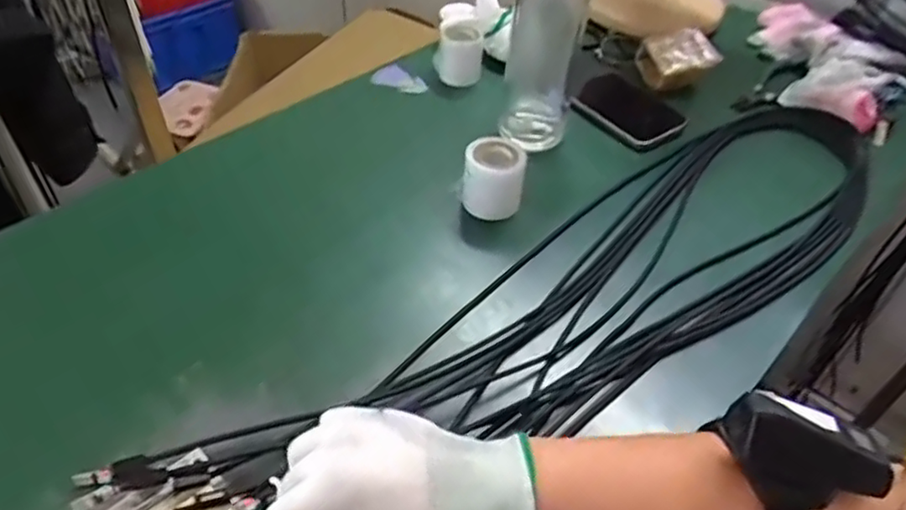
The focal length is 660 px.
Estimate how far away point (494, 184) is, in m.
0.544
